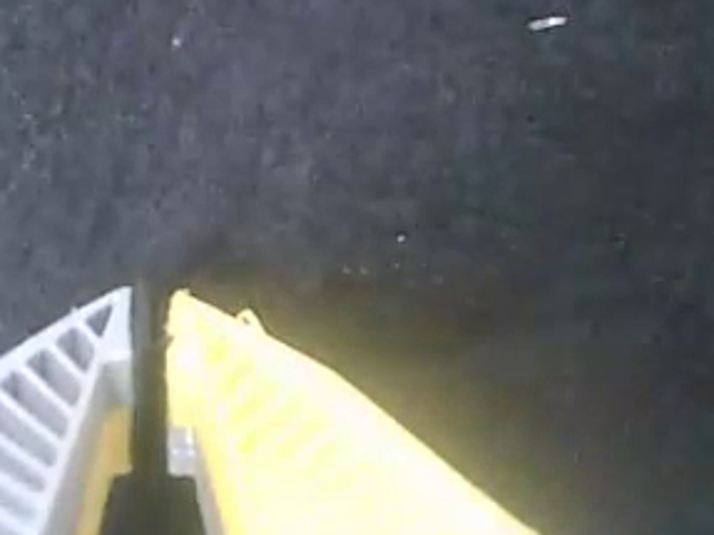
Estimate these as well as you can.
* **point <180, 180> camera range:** 13.3 cm.
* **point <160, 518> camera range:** 13.1 cm.
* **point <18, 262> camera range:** 13.2 cm.
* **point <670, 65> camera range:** 14.5 cm.
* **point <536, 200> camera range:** 13.6 cm.
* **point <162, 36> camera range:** 13.2 cm.
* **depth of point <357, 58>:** 13.3 cm.
